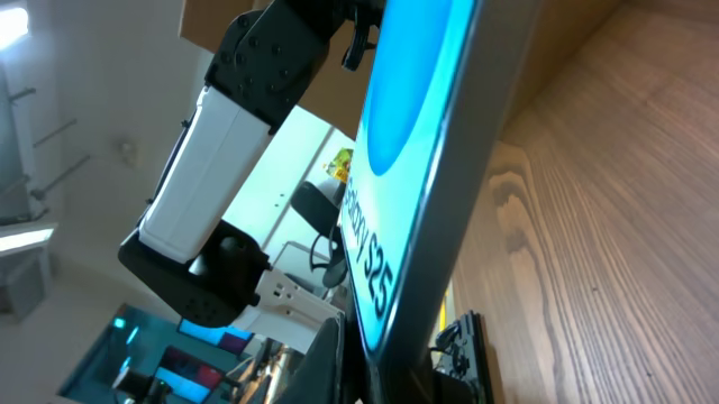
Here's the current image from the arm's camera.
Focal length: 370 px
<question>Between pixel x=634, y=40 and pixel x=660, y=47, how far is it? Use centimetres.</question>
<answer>6.2 cm.</answer>
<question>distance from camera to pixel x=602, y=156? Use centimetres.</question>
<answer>50.7 cm.</answer>
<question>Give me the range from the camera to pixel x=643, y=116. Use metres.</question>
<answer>0.479 m.</answer>
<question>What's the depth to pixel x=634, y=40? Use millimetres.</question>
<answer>560 mm.</answer>
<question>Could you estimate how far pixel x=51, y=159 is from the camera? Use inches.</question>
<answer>117.3 in.</answer>
